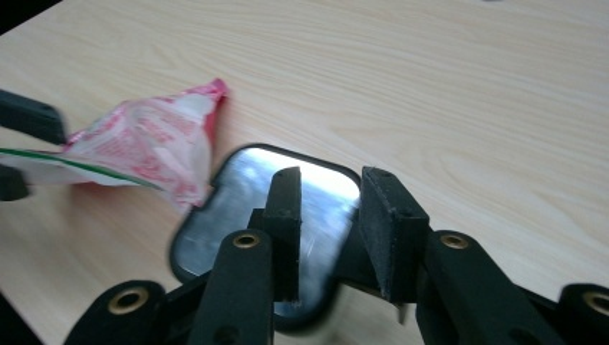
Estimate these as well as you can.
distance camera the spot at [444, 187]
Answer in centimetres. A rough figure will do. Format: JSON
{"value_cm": 23}
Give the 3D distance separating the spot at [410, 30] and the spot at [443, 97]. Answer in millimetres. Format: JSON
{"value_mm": 104}
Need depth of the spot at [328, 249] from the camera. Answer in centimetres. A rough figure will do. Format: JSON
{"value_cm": 12}
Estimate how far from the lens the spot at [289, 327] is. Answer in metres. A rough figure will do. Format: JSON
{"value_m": 0.11}
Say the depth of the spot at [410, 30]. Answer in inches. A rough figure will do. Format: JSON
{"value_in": 13}
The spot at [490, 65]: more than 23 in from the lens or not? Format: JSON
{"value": false}
